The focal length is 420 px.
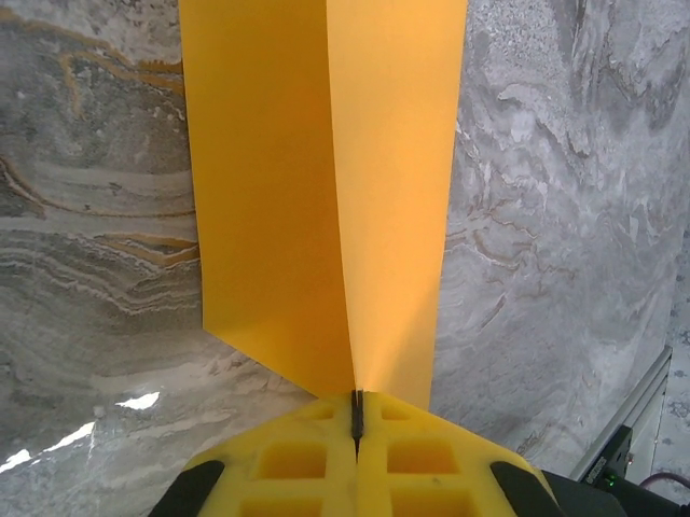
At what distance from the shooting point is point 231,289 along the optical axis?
0.10m

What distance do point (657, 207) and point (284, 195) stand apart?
452 millimetres

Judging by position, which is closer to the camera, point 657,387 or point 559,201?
point 559,201

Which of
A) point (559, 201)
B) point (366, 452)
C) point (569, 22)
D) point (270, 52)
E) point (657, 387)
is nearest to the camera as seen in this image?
point (366, 452)

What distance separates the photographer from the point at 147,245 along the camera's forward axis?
96mm

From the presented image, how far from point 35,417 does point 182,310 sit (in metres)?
0.04

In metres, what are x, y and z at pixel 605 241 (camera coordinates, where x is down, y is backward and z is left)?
(-0.013, -0.320, -0.195)

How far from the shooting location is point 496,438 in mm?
245

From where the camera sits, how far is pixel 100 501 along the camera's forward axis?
0.323 ft

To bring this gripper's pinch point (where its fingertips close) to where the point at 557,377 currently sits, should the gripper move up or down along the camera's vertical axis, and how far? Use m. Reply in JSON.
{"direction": "down", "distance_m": 0.049}

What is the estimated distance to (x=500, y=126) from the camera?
19.1 centimetres

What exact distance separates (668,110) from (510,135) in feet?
0.97

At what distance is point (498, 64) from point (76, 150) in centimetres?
16.6

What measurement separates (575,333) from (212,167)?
29.9 centimetres

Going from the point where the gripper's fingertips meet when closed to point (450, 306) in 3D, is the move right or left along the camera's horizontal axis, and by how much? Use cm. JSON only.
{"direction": "right", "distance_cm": 4.3}

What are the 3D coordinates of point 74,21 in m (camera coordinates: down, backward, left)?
(-0.046, -0.080, 0.053)

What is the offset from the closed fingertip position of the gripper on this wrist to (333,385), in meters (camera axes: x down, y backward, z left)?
(-0.005, -0.006, 0.005)

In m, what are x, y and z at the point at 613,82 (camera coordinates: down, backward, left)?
(-0.117, -0.277, -0.174)

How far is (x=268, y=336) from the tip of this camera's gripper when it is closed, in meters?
0.03

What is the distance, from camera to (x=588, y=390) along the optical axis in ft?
1.16

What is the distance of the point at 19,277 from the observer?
8.1 cm

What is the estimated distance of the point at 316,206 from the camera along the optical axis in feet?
0.30

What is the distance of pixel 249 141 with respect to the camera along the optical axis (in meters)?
0.09

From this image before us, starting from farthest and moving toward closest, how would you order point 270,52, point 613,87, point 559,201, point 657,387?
point 657,387, point 613,87, point 559,201, point 270,52

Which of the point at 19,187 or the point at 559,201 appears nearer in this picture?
the point at 19,187

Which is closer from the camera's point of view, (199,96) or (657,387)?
(199,96)

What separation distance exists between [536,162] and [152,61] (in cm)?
19.1
